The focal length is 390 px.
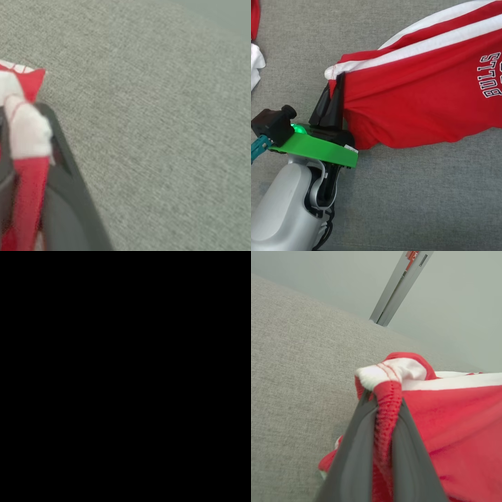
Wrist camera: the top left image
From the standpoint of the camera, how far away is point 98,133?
18.9 cm

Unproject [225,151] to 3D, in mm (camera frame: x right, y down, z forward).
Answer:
(45, 12, 211)

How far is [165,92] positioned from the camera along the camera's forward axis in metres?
0.218

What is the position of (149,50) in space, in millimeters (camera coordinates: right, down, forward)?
(13, -42, 232)

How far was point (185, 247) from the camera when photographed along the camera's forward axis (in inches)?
6.99

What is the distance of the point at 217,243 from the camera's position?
184 millimetres

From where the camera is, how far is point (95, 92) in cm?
20.0

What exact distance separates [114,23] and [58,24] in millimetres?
35

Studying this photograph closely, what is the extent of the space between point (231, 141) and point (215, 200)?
0.115 feet

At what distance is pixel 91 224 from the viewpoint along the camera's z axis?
71 millimetres

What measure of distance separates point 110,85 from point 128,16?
0.197 ft

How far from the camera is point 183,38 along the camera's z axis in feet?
0.818

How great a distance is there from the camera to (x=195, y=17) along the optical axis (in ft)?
0.875

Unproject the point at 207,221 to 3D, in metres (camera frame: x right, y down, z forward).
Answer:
(0.033, 0.040, 0.188)

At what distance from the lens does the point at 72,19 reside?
0.735 feet
